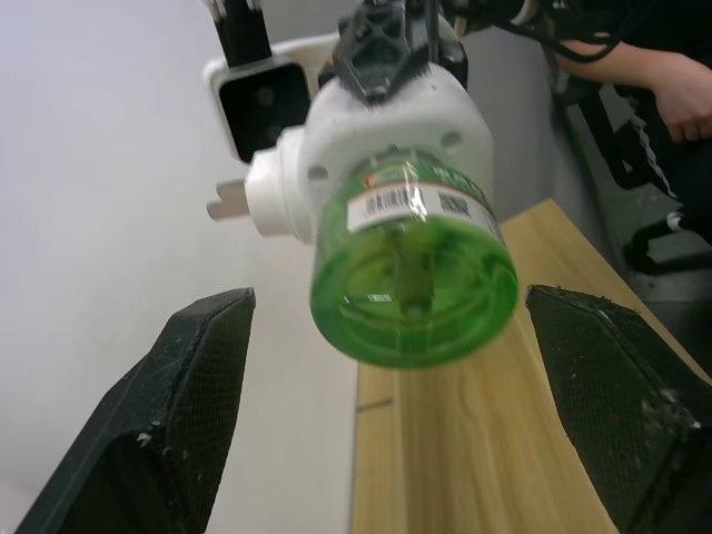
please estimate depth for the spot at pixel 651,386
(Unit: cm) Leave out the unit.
6.2
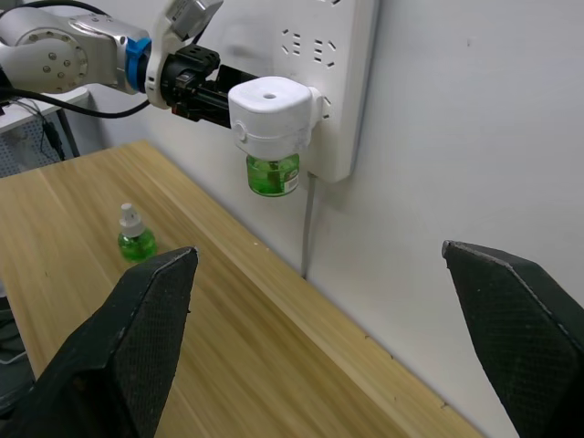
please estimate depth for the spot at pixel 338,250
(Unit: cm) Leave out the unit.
41.1
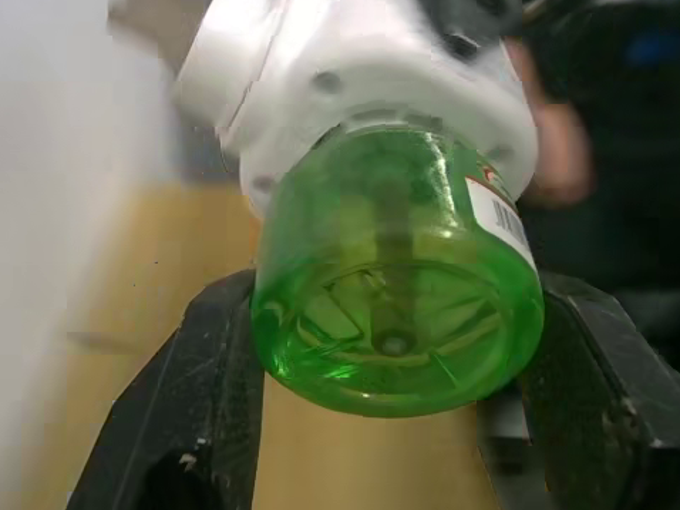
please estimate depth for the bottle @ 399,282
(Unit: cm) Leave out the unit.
7.4
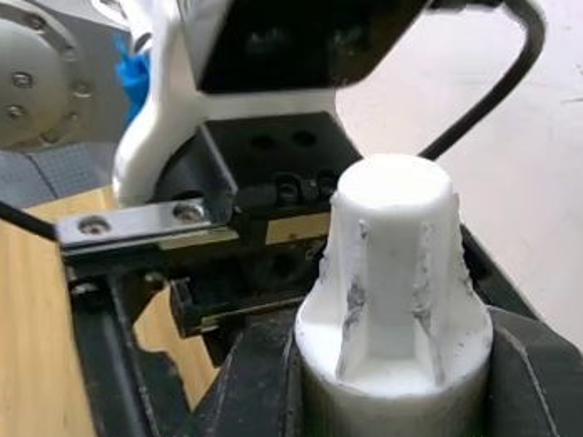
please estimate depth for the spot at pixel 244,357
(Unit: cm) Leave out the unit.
8.1
